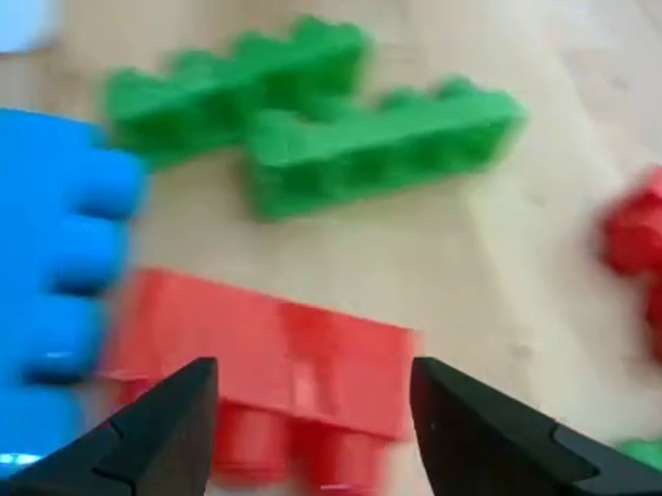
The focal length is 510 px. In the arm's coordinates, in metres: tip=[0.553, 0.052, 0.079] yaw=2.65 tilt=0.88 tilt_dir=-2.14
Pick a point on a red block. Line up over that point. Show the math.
Red block: at (313, 362)
Spot straight below the gripper: (285, 431)
Gap right in the picture ≈ 0.008 m
Gap up in the picture ≈ 0.020 m
Picture right, in the arm's axes = (cos(yaw), sin(yaw)) = (cos(2.65), sin(2.65)) = (-0.882, 0.472)
Picture up, in the arm's axes = (-sin(yaw), cos(yaw)) = (-0.472, -0.882)
Move = gap right * picture right + gap up * picture up = 0.008 * (-0.882, 0.472) + 0.020 * (-0.472, -0.882) = (-0.016, -0.014) m
Goal = tip + move = (0.553, 0.052) + (-0.016, -0.014) = (0.537, 0.038) m
Distance to move = sqrt((-0.016)^2 + (-0.014)^2) = 0.021 m
Already lined up (within 0.02 m)? 0.021 >= 0.02, so no
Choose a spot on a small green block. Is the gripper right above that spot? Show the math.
Small green block: at (179, 112)
Spot straight below the gripper: (285, 431)
Gap right in the picture ≈ -0.042 m
Gap up in the picture ≈ 0.126 m
Picture right, in the arm's axes = (cos(yaw), sin(yaw)) = (cos(2.65), sin(2.65)) = (-0.882, 0.472)
Picture up, in the arm's axes = (-sin(yaw), cos(yaw)) = (-0.472, -0.882)
Move = gap right * picture right + gap up * picture up = -0.042 * (-0.882, 0.472) + 0.126 * (-0.472, -0.882) = (-0.022, -0.131) m
Goal = tip + move = (0.553, 0.052) + (-0.022, -0.131) = (0.531, -0.079) m
Distance to move = sqrt((-0.022)^2 + (-0.131)^2) = 0.133 m
Lined up (within 0.02 m)? 0.133 >= 0.02, so no
